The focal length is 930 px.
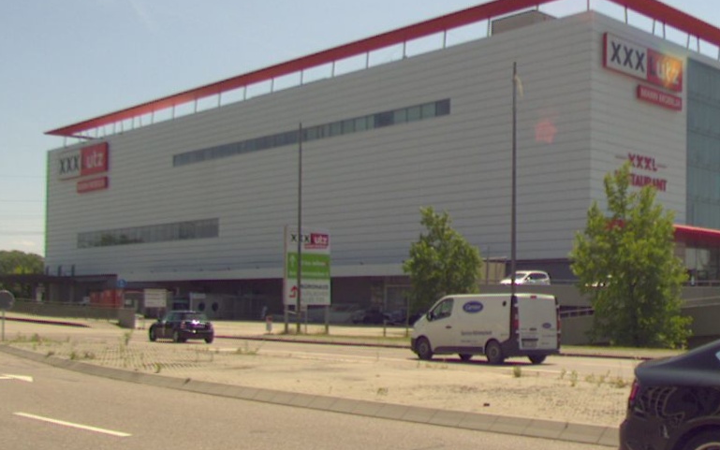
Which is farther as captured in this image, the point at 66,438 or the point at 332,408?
the point at 332,408

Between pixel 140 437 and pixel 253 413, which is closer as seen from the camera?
pixel 140 437

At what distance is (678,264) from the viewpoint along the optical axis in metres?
37.6

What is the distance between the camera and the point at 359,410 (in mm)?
12163

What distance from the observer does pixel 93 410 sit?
13413mm

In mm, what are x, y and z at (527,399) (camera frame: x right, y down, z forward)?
(2255, 2295, 12315)

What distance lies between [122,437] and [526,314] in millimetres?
15469

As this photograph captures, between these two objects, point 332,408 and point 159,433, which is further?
point 332,408

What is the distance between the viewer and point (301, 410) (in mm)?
12992

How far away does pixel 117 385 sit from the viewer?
17.7m

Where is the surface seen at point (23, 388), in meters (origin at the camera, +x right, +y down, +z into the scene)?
(-5.67, 2.77, 16.99)

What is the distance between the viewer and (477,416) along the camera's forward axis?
10.6 m

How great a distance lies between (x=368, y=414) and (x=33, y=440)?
3870mm

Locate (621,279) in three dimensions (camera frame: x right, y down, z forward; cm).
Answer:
(1141, 229, 3957)

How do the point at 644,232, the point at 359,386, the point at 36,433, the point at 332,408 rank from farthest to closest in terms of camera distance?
the point at 644,232 → the point at 359,386 → the point at 332,408 → the point at 36,433

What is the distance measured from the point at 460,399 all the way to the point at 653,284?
26363 mm

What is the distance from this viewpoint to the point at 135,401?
14.5m

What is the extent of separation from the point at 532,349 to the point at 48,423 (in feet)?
48.1

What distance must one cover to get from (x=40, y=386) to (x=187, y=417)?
21.0 ft

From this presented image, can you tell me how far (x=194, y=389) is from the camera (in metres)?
15.8

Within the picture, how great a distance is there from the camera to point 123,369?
64.5 feet

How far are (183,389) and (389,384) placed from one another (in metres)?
3.47

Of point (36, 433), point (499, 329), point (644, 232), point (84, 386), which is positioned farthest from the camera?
point (644, 232)
